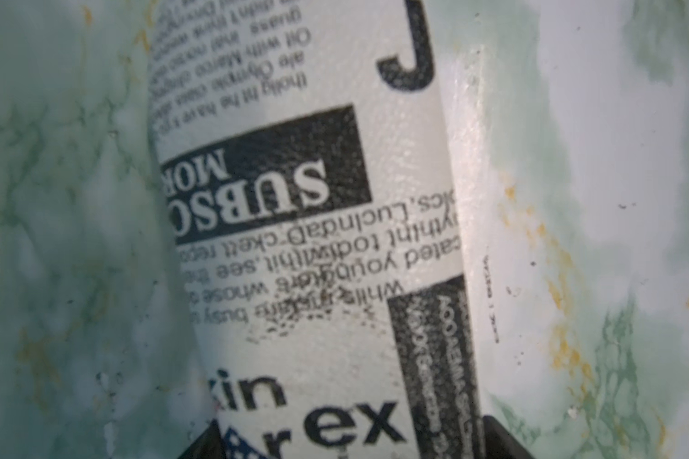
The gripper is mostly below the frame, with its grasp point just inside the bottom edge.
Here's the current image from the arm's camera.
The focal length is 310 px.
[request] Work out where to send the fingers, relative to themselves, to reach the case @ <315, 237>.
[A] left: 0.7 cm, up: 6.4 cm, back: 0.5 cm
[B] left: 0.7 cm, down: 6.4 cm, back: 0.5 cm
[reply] A
